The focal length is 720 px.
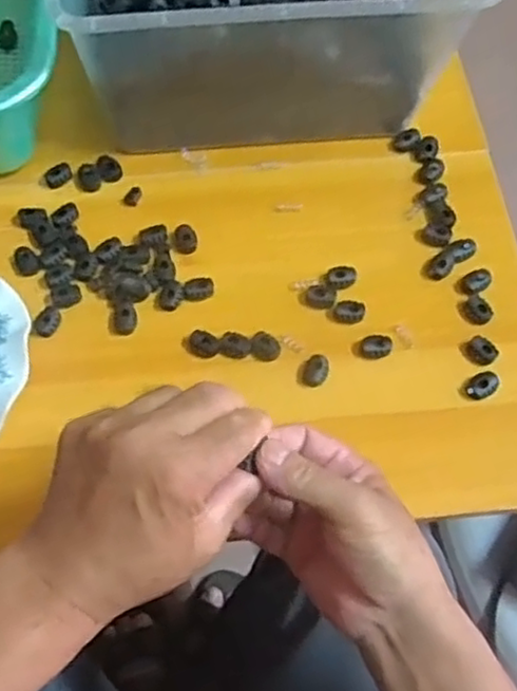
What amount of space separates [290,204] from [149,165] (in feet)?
0.390

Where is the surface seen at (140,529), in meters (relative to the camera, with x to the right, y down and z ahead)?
(-0.053, 0.083, 0.315)

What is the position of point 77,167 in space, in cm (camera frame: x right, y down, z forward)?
(-14.5, -14.1, 58.4)

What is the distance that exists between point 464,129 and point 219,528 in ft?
1.345

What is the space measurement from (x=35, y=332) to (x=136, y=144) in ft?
0.609

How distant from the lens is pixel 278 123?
61.8 cm

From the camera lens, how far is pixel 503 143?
3.974 feet

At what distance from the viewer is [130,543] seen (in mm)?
316

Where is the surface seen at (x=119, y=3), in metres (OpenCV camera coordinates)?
(-0.105, -0.253, 0.557)

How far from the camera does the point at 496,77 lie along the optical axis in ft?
3.836

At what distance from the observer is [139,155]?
59.7 centimetres

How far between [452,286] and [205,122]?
240mm

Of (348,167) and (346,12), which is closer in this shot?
(346,12)

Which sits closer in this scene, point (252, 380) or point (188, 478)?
point (188, 478)

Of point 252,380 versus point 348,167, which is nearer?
point 252,380

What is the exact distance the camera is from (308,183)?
23.25 inches

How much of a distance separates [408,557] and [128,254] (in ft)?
1.022

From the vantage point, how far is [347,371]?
51.9 centimetres

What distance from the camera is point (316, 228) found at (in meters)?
0.571

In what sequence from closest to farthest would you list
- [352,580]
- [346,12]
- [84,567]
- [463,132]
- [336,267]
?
[84,567] → [352,580] → [346,12] → [336,267] → [463,132]

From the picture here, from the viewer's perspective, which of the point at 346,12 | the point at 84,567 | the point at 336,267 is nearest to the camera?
the point at 84,567

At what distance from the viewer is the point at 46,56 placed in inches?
19.99

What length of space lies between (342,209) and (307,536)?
286mm
